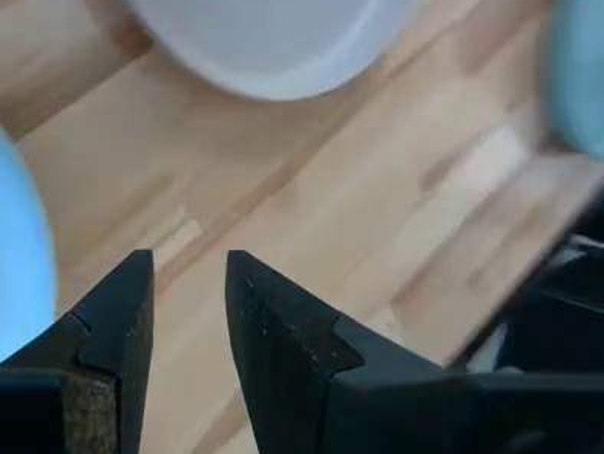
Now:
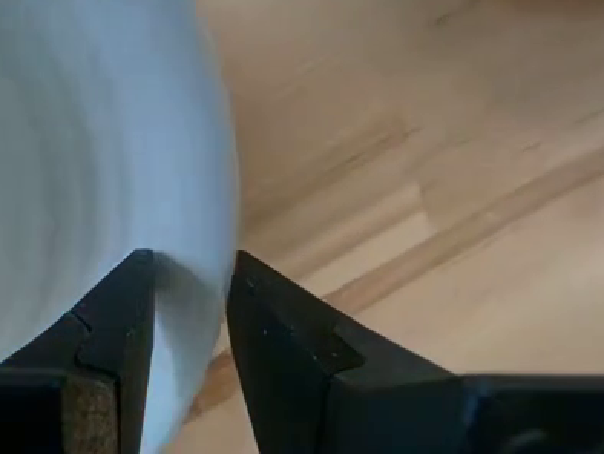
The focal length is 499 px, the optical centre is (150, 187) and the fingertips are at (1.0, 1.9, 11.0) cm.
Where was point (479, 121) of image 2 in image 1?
[213, 166]
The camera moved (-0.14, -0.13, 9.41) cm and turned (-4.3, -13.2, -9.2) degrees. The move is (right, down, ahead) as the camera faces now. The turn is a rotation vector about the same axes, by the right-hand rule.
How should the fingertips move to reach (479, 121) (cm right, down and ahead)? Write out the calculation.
Same point in image 1: (213, 166)
Lens distortion: small
Without the rotation = (213, 166) rotated by (4.3, 13.2, 9.2) degrees = (342, 147)
Parallax in x = 342 - 479 = -137 px
Pixels from centre = 342 - 150 = 192 px
Depth = (focal length * move right - pixels from centre * move ahead) / parallax = (499 * (-0.14) - 192 * 9.41) / (-137) = (-69.86 - 1806.72) / (-137) = -1876.58 / (-137) = 13.7 cm
Right of the camera = (x - centre x) * depth / focal length = (479 - 150) * 13.7 / 499 = 9.0 cm
Down from the camera = (y - centre y) * depth / focal length = (121 - 187) * 13.7 / 499 = -1.8 cm
From the fingertips = (right, down, depth) - fingertips = (9.0, -1.8, 13.7) - (1.0, 1.9, 11.0) = (8.0, -3.7, 2.7) cm
Between the fingers? no
